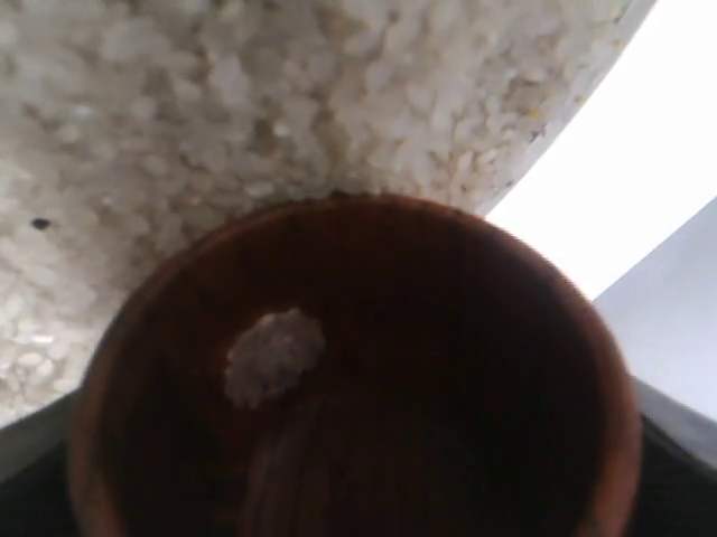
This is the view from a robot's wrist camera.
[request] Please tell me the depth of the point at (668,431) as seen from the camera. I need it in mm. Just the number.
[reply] 71
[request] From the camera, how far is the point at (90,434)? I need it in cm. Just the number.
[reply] 6.9
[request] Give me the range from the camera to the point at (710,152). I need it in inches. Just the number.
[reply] 9.9
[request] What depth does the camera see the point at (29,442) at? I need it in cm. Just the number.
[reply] 7.1
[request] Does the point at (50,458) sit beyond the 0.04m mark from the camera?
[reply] Yes
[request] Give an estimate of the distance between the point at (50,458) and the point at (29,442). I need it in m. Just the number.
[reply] 0.004
